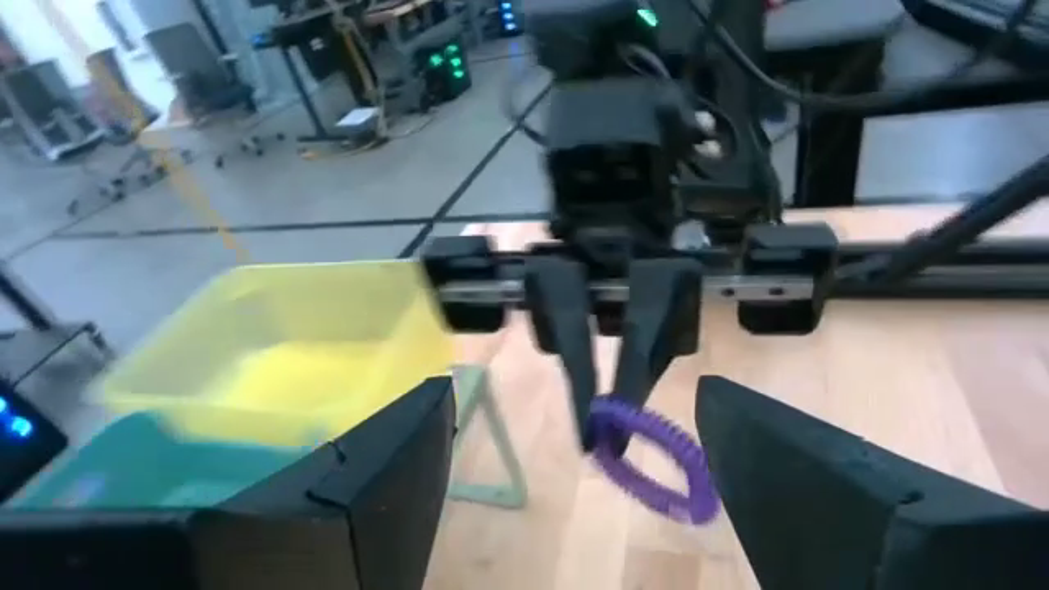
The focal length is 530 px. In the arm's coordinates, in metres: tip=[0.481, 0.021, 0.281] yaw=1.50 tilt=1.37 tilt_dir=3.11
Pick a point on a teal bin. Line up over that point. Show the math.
Teal bin: pixel (143, 467)
Where the gripper would land: below the image
Offset right in the image ≈ -0.253 m
Offset up in the image ≈ 0.115 m
Image right, in the arm's axes = (cos(yaw), sin(yaw)) = (cos(1.50), sin(1.50)) = (0.071, 0.997)
Image up, in the arm's axes = (-sin(yaw), cos(yaw)) = (-0.997, 0.071)
Move = offset right × image right + offset up × image up = -0.253 × (0.071, 0.997) + 0.115 × (-0.997, 0.071) = (-0.133, -0.244) m
Goal = tip + move = (0.481, 0.021) + (-0.133, -0.244) = (0.348, -0.223) m
Length of the move = √((-0.133)² + (-0.244)²) = 0.278 m
Lined up to begin with (within 0.02 m)? 0.278 ≥ 0.02, so no
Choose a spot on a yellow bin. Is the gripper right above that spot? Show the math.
Yellow bin: pixel (300, 343)
Where the gripper would land: below the image
Offset right in the image ≈ -0.216 m
Offset up in the image ≈ 0.242 m
Image right, in the arm's axes = (cos(yaw), sin(yaw)) = (cos(1.50), sin(1.50)) = (0.071, 0.997)
Image up, in the arm's axes = (-sin(yaw), cos(yaw)) = (-0.997, 0.071)
Move = offset right × image right + offset up × image up = -0.216 × (0.071, 0.997) + 0.242 × (-0.997, 0.071) = (-0.257, -0.198) m
Goal = tip + move = (0.481, 0.021) + (-0.257, -0.198) = (0.224, -0.177) m
Length of the move = √((-0.257)² + (-0.198)²) = 0.324 m
Lined up (within 0.02 m)? 0.324 ≥ 0.02, so no
